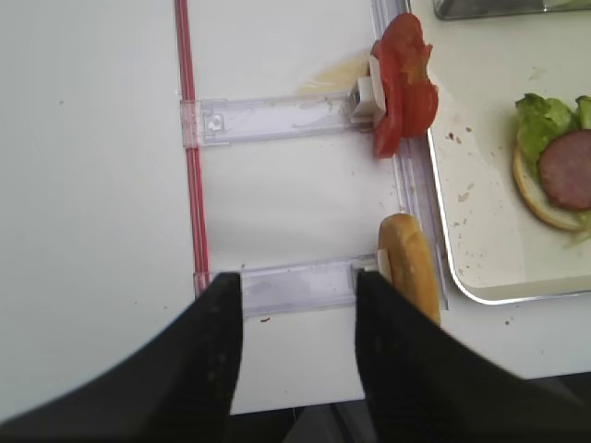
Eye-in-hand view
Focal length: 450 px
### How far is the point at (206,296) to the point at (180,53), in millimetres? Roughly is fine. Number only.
315

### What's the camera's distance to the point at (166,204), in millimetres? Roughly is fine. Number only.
352

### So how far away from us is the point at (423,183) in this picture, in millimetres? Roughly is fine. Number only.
362

